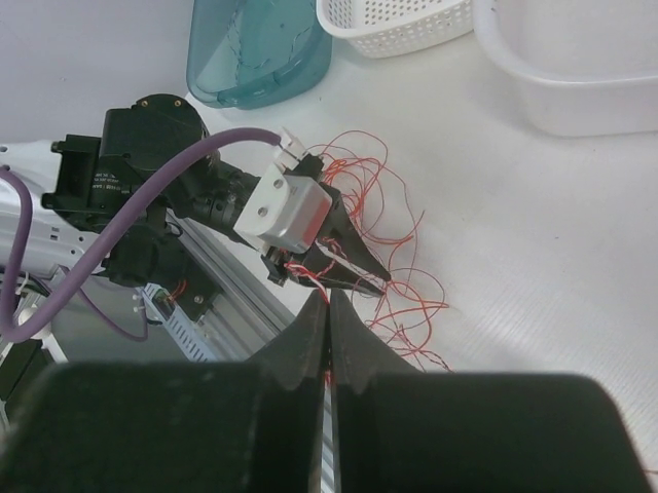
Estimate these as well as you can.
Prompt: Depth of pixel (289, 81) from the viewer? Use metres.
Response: Its depth is about 0.561 metres.

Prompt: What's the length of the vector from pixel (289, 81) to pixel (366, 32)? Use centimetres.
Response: Roughly 13.0 centimetres.

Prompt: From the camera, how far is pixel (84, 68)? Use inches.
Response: Maybe 26.7 inches.

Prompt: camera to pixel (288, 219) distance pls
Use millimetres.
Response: Close to 235 millimetres.

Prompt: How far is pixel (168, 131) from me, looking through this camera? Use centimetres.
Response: Around 25.7 centimetres.

